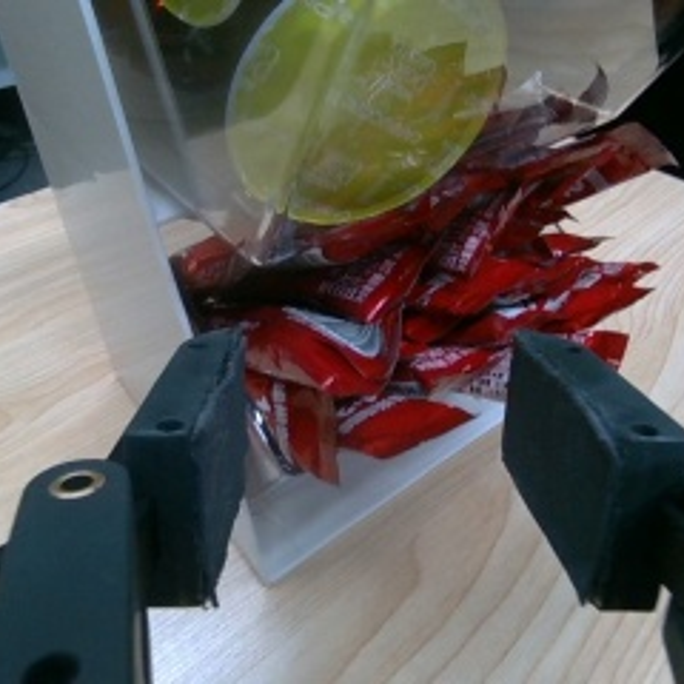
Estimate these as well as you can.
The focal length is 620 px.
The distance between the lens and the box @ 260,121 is ten centimetres.
